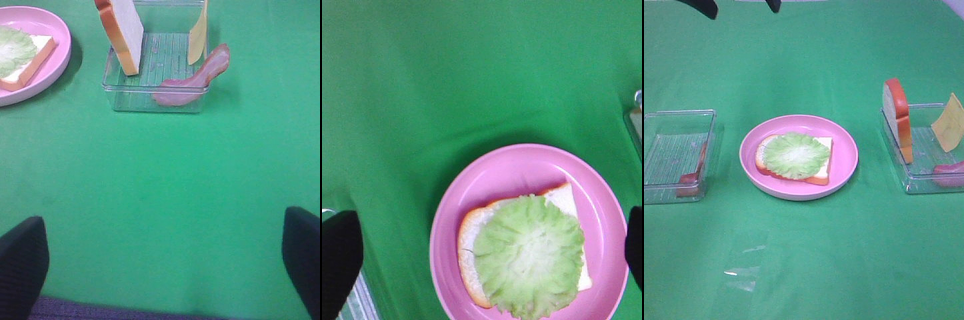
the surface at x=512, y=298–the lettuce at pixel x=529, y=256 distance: 40 millimetres
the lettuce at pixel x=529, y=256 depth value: 376 millimetres
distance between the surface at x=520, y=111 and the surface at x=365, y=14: 185 millimetres
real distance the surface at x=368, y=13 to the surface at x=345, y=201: 188 millimetres
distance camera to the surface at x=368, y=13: 412 millimetres
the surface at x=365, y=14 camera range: 411 millimetres
